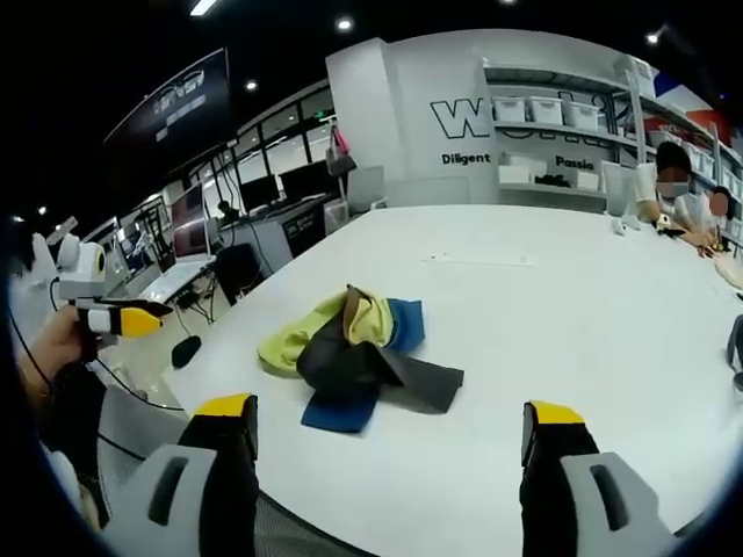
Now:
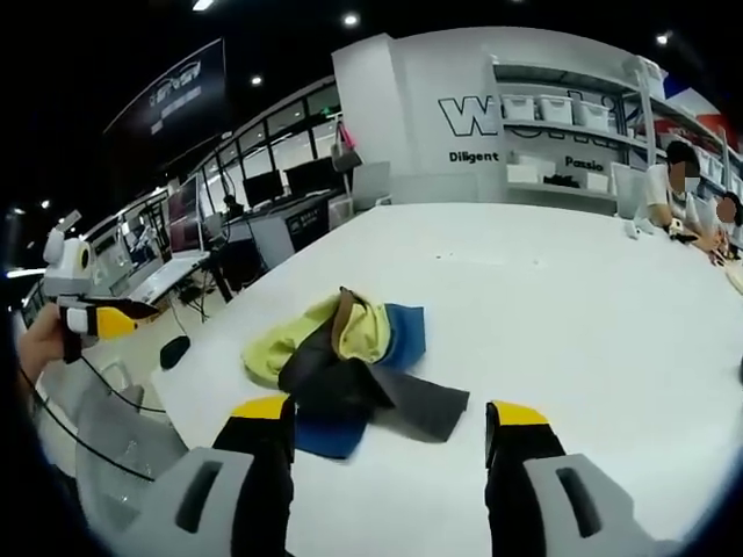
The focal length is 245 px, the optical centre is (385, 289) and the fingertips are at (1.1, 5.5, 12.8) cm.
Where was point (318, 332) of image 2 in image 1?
[329, 324]
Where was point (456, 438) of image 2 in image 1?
[456, 410]
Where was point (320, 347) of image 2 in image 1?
[332, 337]
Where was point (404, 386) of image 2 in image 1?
[408, 366]
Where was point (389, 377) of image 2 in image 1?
[396, 359]
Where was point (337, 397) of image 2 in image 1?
[349, 378]
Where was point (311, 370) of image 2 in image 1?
[326, 357]
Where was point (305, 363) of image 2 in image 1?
[320, 352]
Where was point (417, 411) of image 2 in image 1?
[421, 388]
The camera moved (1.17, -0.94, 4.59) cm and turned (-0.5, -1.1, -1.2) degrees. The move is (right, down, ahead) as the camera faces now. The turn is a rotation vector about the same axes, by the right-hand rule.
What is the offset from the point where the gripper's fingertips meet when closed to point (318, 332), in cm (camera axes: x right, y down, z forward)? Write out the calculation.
Match in image 1: (329, 324)
Lens distortion: too large to triangulate
Depth by eye ~ 34.3 cm
Right of the camera ~ -9.7 cm
Down from the camera ~ 6.2 cm
From the fingertips = (right, down, depth) - fingertips = (-9.7, 6.2, 34.3) - (1.1, 5.5, 12.8) = (-10.8, 0.7, 21.5) cm
Would the fingertips close on that exact spot? no
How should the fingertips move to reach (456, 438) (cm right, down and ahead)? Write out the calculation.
Match in image 1: (456, 410)
Lens distortion: too large to triangulate
Depth by eye ~ 20.7 cm
Right of the camera ~ 7.2 cm
Down from the camera ~ 15.0 cm
From the fingertips = (right, down, depth) - fingertips = (7.2, 15.0, 20.7) - (1.1, 5.5, 12.8) = (6.1, 9.5, 7.9) cm
Would the fingertips close on that exact spot? no
